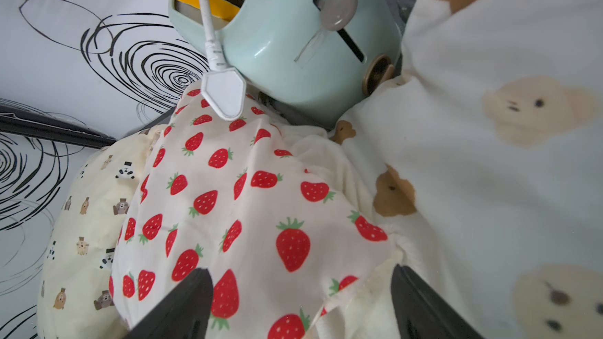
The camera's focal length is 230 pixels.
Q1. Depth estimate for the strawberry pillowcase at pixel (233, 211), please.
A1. 14.1 cm

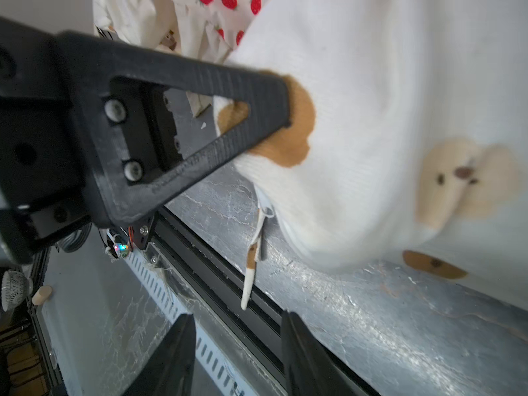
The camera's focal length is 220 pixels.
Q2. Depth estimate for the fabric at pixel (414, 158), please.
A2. 7.2 cm

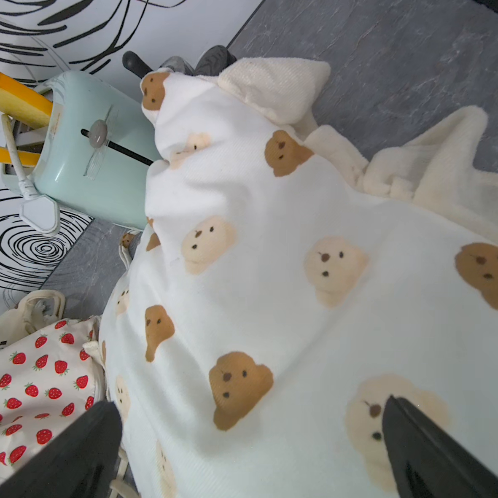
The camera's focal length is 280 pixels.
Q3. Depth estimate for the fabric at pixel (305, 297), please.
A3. 15.6 cm

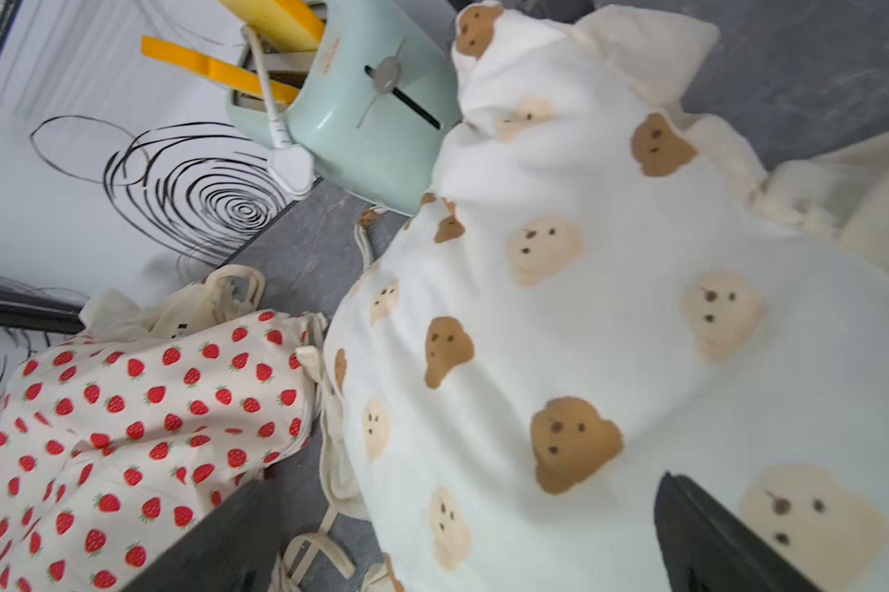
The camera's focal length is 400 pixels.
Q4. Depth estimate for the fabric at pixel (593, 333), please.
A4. 17.8 cm

